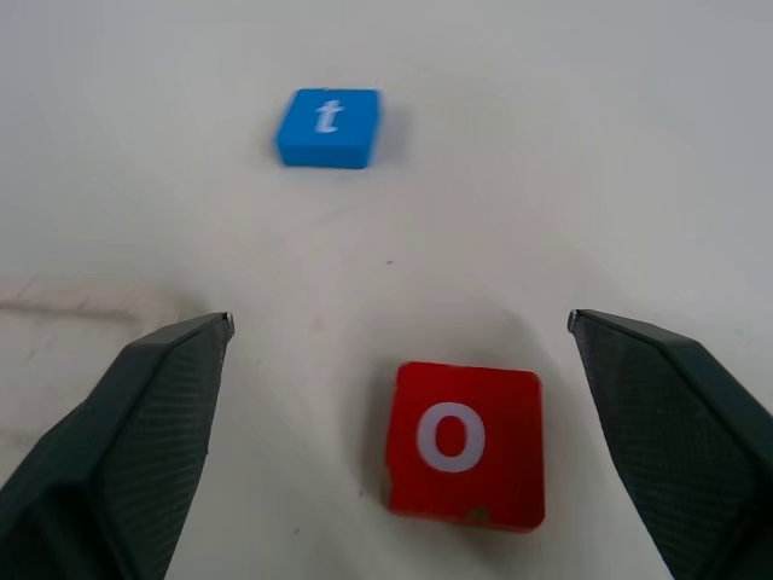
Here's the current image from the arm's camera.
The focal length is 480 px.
breadth of the blue block @ <329, 126>: 3.3 cm.
